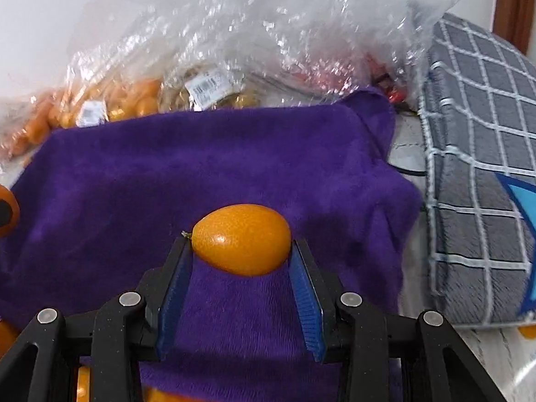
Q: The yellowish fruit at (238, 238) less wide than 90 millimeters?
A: Yes
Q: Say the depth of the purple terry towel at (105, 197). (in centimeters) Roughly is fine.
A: Approx. 24 centimeters
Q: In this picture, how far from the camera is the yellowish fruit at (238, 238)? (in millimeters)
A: Approx. 109 millimeters
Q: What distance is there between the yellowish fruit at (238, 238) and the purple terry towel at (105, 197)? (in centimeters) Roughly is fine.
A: Approx. 18 centimeters
